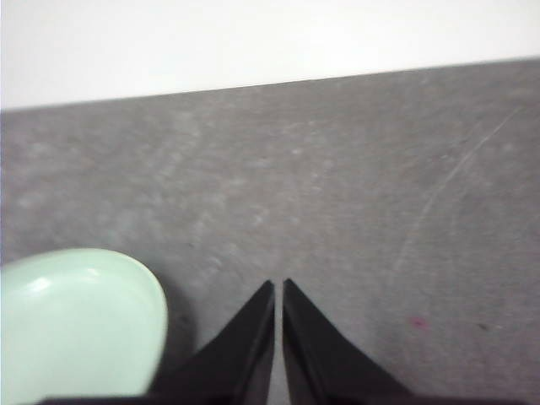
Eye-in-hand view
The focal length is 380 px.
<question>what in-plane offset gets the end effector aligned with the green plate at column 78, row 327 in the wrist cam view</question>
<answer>Left: 0.145 metres, then down: 0.114 metres.</answer>
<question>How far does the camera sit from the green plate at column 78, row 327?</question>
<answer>0.278 metres.</answer>
